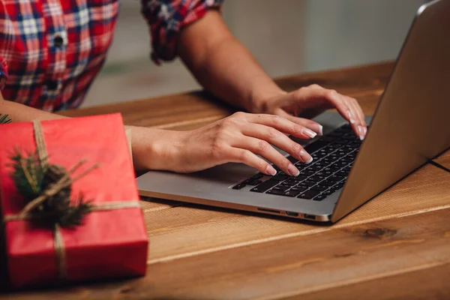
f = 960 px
Measure how far the laptop keyboard located at (x=316, y=171) and the pine sprig located at (x=41, y=183) are from each other. Answer: 0.412 metres
Need the farther of the pine sprig located at (x=41, y=183) and the laptop keyboard located at (x=316, y=171) from the camera. Answer: The laptop keyboard
The pine sprig located at (x=41, y=183): how long? Answer: 0.100 metres
